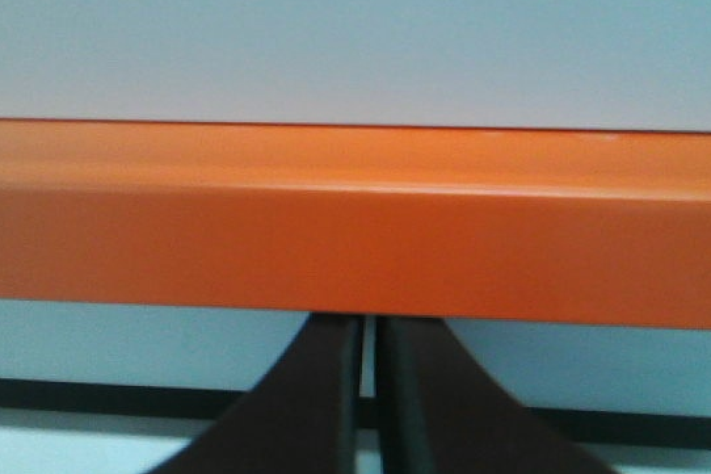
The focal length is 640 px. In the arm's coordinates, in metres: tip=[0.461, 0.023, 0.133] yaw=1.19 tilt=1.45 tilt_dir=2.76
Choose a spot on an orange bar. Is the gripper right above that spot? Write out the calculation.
Orange bar: pixel (370, 242)
Where the gripper would land: (376, 317)
Offset right in the image ≈ 0.000 m
Offset up in the image ≈ -0.018 m (as if seen from straight overhead; perspective puts the point's pixel above the landing spot)
Image right, in the arm's axes = (cos(yaw), sin(yaw)) = (cos(1.19), sin(1.19)) = (0.372, 0.928)
Image up, in the arm's axes = (-sin(yaw), cos(yaw)) = (-0.928, 0.372)
Move = offset right × image right + offset up × image up = 0.000 × (0.372, 0.928) + (-0.018) × (-0.928, 0.372) = (0.017, -0.007) m
New position = tip + move = (0.461, 0.023) + (0.017, -0.007) = (0.478, 0.016) m
Distance to move = √(0.017² + (-0.007)²) = 0.018 m
Lined up (within 0.02 m)? 0.018 < 0.02, so yes
